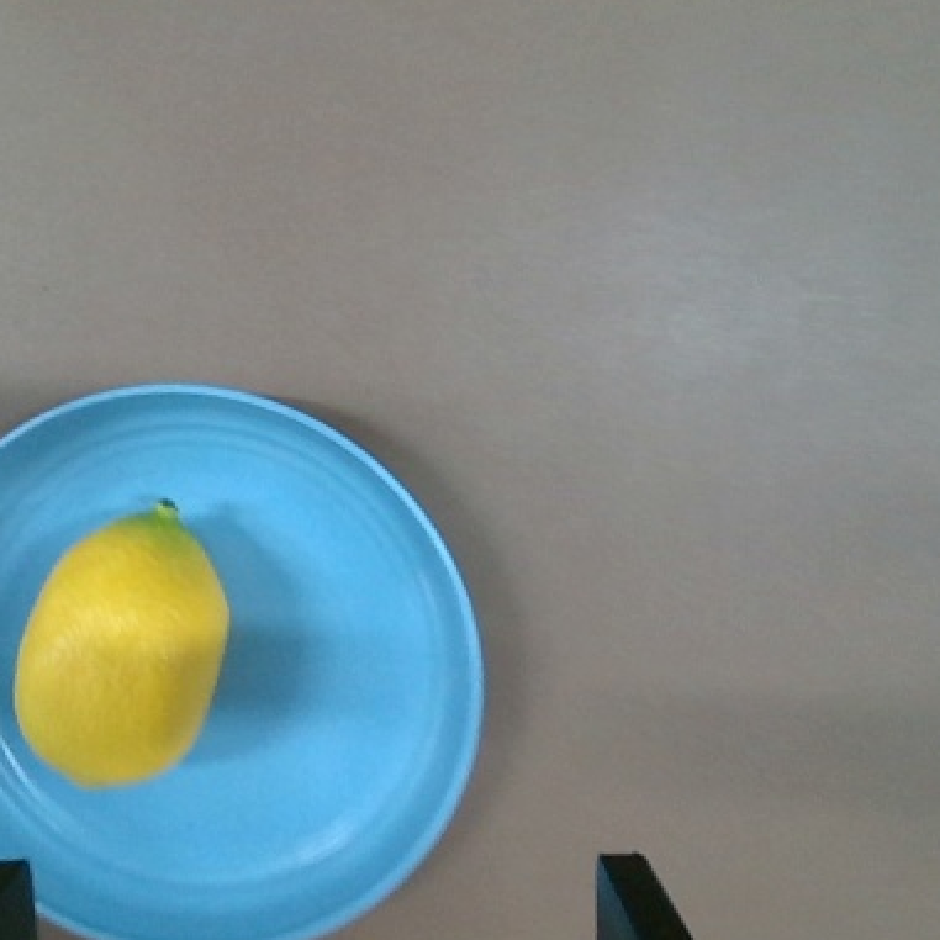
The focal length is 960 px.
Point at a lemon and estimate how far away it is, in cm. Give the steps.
Position in the image: (124, 630)
Edges: (79, 781), (171, 505)
Apparent size = sqrt((171 - 79)^2 + (781 - 505)^2) = 291 px
Actual size: about 8.9 cm
Distance = focal length * actual size / apparent size = 960 * 8.9 / 291 = 29.4 cm
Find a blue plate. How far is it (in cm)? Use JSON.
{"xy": [321, 778], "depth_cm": 33.4}
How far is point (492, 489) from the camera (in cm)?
32.6
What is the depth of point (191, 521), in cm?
32.6
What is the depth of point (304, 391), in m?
0.325
